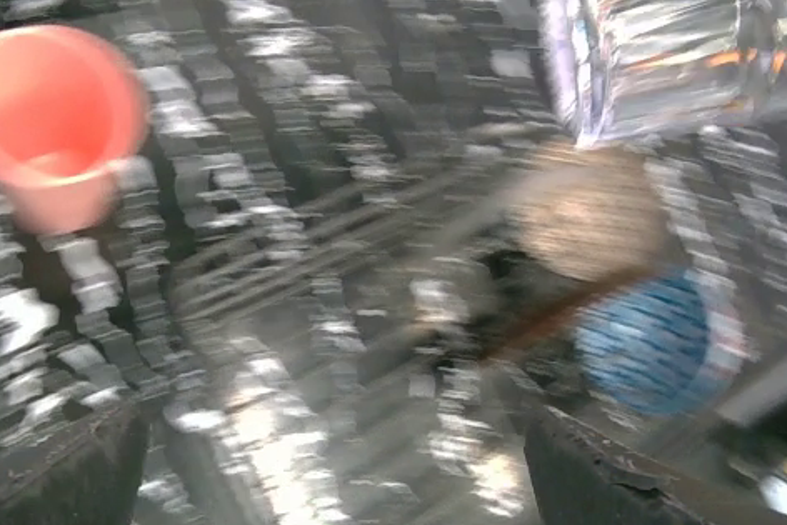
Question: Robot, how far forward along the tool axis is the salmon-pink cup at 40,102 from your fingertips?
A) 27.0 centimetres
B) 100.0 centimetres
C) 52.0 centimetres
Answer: A

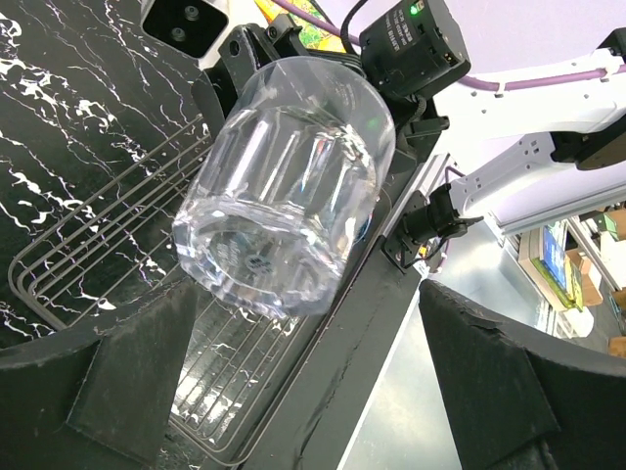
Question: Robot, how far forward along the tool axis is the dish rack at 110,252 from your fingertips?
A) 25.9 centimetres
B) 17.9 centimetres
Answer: B

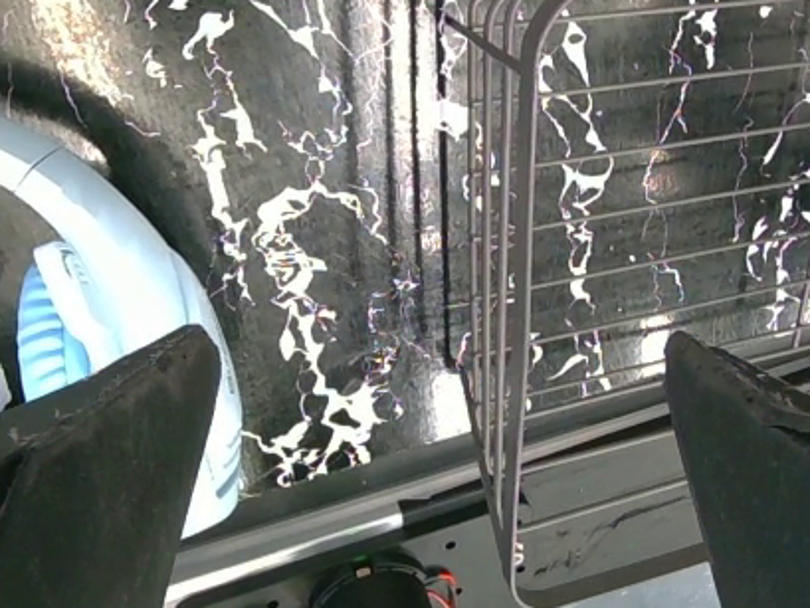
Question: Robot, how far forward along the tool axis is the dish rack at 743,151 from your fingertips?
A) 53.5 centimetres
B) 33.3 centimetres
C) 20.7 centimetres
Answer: C

